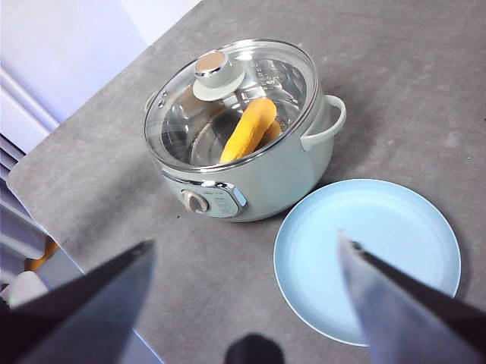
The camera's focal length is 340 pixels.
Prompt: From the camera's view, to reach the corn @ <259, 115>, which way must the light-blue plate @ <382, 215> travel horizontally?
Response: Left

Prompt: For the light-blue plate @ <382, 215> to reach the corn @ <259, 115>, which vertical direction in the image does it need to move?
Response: Up

